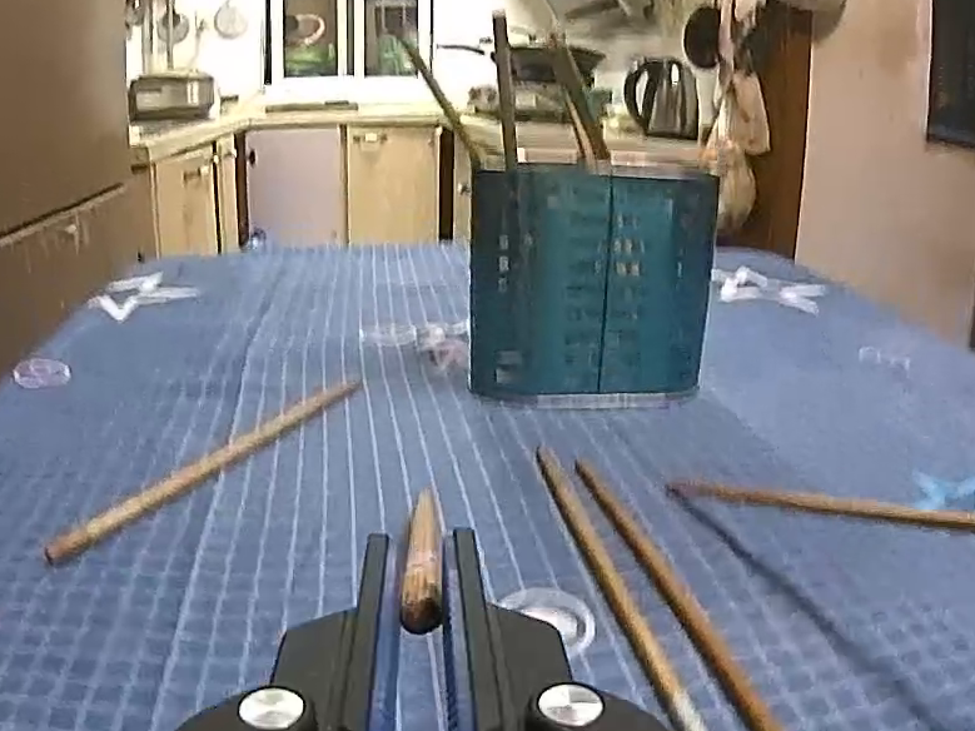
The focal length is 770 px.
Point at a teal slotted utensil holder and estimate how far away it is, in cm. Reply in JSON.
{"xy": [590, 286], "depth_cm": 43.1}
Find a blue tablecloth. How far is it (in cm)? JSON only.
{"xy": [301, 492], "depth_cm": 36.1}
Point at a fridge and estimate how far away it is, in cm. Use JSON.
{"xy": [18, 49], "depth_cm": 80.3}
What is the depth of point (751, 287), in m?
0.73
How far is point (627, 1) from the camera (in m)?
2.10
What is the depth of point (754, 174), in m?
1.54
